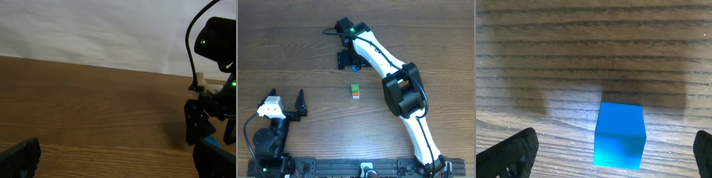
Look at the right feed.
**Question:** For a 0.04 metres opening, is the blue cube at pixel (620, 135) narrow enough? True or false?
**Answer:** True

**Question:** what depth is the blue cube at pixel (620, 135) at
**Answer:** Maybe 0.085 metres.

